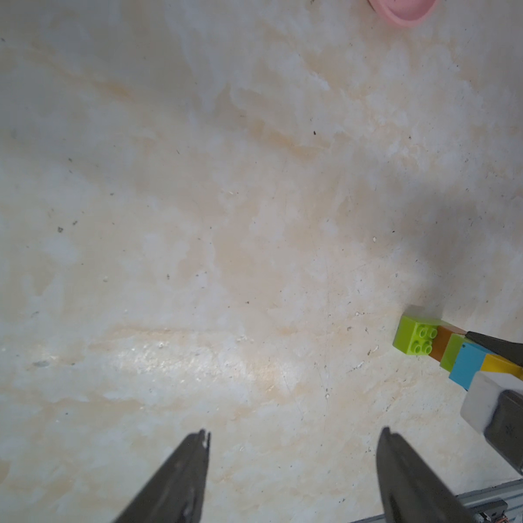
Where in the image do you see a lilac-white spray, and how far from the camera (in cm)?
I can't tell, because I don't see any lilac-white spray.

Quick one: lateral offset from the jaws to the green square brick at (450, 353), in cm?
right: 15.0 cm

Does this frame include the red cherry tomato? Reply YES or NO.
NO

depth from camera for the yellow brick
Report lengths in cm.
about 21.5 cm

